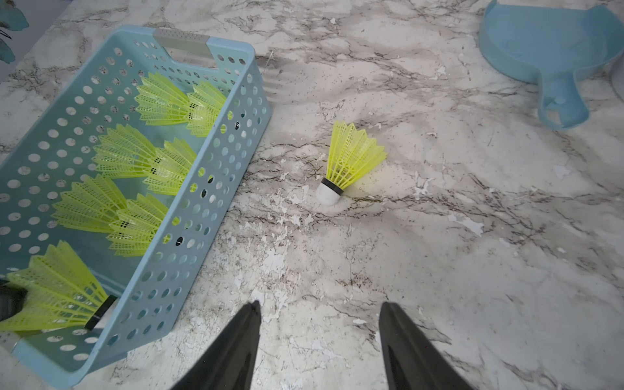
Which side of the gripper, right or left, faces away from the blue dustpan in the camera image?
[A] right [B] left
[B]
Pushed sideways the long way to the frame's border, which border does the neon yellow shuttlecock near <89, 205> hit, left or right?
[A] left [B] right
[B]
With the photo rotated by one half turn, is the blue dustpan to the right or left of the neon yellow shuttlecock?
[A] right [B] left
[B]
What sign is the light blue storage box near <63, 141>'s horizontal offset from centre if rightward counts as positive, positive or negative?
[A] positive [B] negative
[B]
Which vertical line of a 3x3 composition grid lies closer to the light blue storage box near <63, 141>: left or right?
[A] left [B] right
[A]
